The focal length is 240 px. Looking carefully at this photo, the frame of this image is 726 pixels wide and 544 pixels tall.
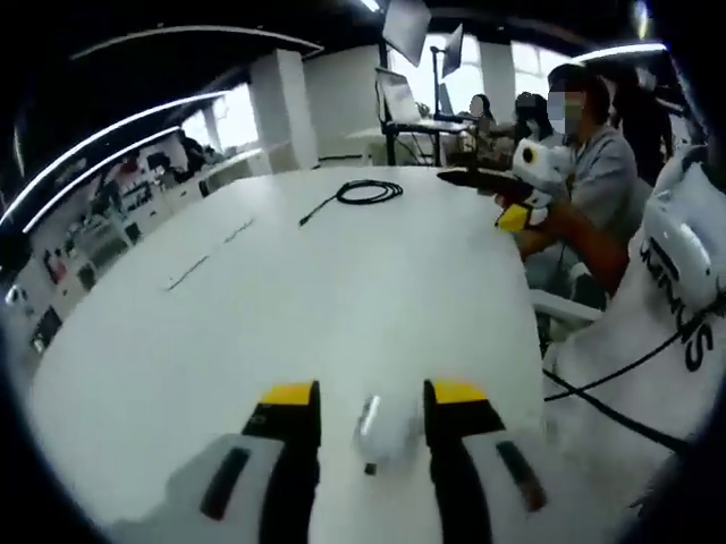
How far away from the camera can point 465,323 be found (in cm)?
23.3

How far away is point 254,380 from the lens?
20.1cm

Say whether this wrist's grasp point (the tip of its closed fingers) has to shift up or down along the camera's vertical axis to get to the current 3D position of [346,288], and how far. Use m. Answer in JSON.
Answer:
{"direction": "up", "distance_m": 0.029}

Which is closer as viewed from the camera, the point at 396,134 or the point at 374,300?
the point at 374,300

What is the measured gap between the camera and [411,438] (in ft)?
0.488

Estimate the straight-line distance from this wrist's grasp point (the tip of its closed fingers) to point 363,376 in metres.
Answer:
0.088

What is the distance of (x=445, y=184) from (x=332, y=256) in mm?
408

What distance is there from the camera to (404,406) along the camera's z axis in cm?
17.2

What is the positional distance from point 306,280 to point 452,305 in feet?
0.632

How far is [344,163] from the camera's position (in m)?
4.555

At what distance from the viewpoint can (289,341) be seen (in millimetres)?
240

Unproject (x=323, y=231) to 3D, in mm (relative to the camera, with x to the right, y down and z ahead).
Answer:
(-81, -73, 431)

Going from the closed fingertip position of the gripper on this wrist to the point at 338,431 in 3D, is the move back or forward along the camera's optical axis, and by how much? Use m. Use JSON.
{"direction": "forward", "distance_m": 0.035}

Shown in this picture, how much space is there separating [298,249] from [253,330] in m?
0.174

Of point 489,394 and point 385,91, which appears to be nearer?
point 489,394

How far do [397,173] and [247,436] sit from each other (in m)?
0.753

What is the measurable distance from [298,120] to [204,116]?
8.585 ft

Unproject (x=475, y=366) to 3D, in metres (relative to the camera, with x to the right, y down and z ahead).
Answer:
(0.099, 0.087, 0.191)

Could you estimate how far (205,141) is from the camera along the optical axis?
13.191 feet

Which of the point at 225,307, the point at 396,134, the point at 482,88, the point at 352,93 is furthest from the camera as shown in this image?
the point at 352,93

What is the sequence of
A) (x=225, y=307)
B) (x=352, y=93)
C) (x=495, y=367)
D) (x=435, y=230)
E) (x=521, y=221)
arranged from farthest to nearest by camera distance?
(x=352, y=93), (x=435, y=230), (x=225, y=307), (x=521, y=221), (x=495, y=367)

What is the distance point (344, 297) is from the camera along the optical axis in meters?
0.287

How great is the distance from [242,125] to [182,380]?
578.5cm

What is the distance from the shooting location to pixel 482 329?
0.223 metres

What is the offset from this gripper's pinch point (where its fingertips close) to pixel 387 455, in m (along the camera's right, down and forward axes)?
(0.017, 0.087, 0.015)

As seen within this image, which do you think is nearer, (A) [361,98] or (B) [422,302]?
(B) [422,302]

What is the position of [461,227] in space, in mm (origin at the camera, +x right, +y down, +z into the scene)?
(165, -78, 395)
